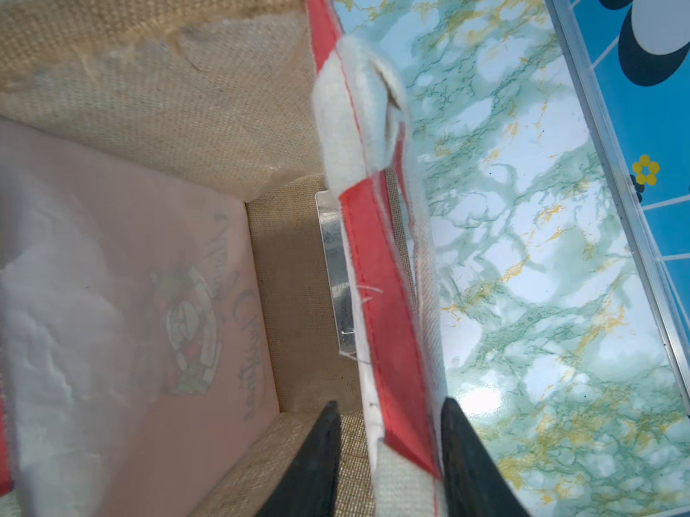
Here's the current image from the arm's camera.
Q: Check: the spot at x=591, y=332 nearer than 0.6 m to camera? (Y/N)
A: Y.
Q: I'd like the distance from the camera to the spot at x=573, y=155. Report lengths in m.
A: About 0.279 m.
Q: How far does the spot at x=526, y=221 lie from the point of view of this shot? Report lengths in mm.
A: About 286 mm.
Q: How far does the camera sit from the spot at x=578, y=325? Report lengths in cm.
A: About 27.6 cm.
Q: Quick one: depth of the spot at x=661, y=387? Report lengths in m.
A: About 0.261 m.
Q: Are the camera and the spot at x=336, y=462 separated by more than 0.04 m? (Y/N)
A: Y.
